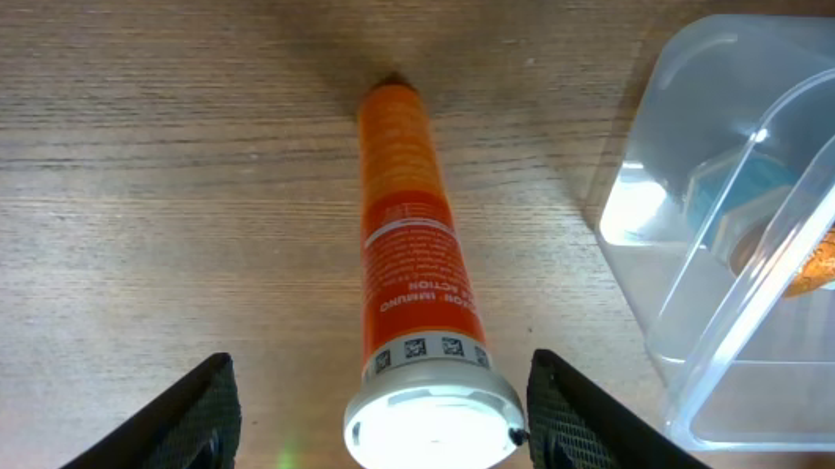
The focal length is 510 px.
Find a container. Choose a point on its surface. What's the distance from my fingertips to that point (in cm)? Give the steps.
Where the fingertips would meet: at (382, 378), depth ≈ 9.5 cm
Container: at (765, 104), depth ≈ 14.0 cm
Forward = object depth − fingertip depth = 14.0 − 9.5 = 4.5 cm
Right of the fingertips ≈ 10.5 cm
Down from the fingertips ≈ -5.9 cm
Straight-line distance = √(forward² + right² + down²) = √(4.5² + 10.5² + (-5.9)²) = 12.9 cm
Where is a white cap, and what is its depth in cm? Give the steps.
Location: (436, 417)
Edge pixels: (345, 420), (524, 420)
Size in pixels = 524 − 345 = 179 px
Real size ≈ 3.3 cm
Distance = focal length × real size / size in pixels = 510 × 3.3 / 179 = 9.4 cm
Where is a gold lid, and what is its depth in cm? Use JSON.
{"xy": [834, 254], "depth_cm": 18.6}
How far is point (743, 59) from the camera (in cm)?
17.4
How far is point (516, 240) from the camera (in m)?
0.250
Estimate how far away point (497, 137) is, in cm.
21.8
